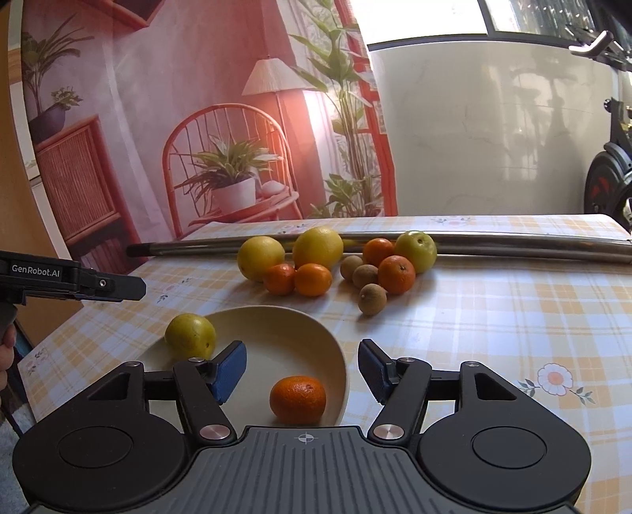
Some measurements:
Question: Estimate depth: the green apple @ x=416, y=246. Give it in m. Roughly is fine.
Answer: 0.28 m.

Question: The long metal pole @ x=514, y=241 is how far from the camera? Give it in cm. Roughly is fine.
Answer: 27 cm.

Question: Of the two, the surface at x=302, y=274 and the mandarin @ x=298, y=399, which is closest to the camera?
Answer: The mandarin @ x=298, y=399.

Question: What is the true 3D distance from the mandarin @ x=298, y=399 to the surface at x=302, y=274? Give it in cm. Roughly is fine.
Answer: 16 cm.

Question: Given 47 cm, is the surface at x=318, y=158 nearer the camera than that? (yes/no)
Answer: No.

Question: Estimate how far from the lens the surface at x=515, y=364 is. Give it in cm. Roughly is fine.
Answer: 17 cm.

